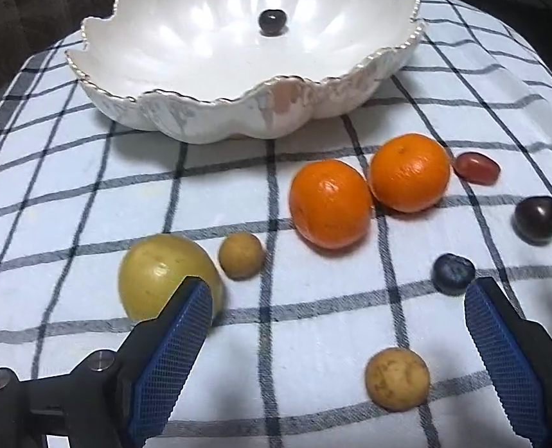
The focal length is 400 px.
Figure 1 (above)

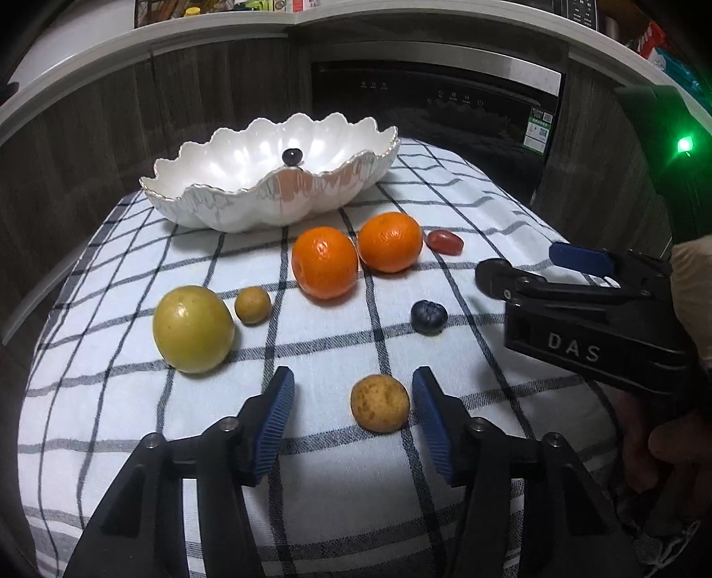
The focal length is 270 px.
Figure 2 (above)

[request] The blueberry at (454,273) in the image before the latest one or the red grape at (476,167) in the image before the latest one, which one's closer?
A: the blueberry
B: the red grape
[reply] A
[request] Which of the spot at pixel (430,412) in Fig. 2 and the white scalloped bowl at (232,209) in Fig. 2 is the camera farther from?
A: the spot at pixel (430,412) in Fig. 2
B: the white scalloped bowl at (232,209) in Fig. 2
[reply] B
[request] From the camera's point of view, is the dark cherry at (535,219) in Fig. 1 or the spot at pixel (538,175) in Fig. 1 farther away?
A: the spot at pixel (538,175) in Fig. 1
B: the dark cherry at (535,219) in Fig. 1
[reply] A
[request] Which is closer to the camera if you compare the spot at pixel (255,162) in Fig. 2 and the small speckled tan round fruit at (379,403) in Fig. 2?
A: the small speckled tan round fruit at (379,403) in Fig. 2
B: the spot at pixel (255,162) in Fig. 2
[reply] A
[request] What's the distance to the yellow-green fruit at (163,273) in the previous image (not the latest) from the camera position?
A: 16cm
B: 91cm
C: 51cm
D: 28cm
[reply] A
